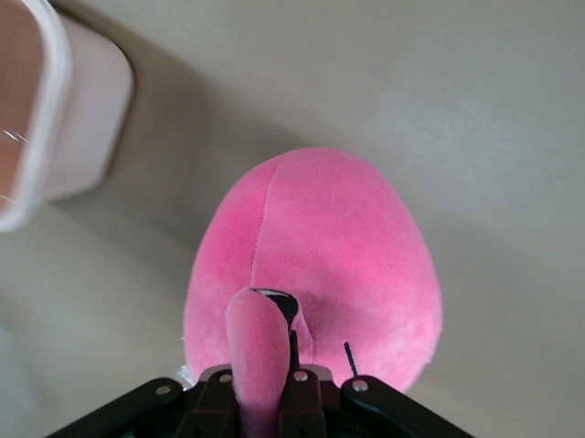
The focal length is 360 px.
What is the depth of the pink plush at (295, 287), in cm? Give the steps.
Actual size ≈ 13.3 cm
Endpoints: (184, 325), (424, 245)
Size in pixels = √((424 - 184)² + (325 - 245)²) = 253 px
Distance from the camera = focal length · actual size / size in pixels = 360 · 13.3 / 253 = 18.9 cm
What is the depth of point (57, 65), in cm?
29.2
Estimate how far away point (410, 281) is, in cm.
18.2
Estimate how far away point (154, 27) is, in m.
0.410
